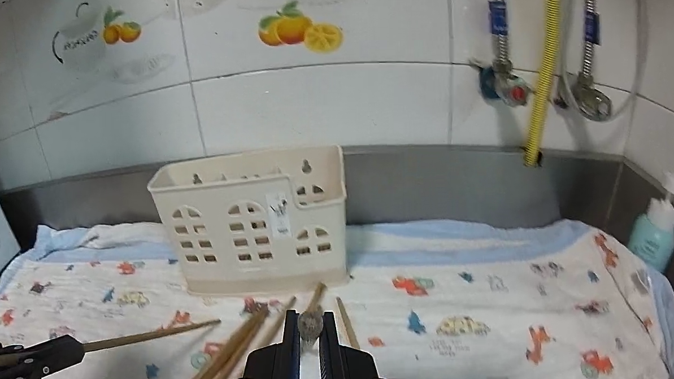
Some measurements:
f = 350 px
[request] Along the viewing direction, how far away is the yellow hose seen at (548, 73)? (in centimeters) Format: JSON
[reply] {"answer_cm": 32.1}
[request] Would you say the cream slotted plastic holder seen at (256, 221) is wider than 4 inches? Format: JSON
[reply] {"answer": true}
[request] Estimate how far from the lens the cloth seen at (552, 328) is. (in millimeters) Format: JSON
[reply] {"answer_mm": 283}
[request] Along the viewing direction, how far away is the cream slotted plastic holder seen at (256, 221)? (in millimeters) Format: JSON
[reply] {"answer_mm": 334}
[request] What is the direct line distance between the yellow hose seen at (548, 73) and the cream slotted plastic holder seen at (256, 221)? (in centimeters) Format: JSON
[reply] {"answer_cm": 40.0}
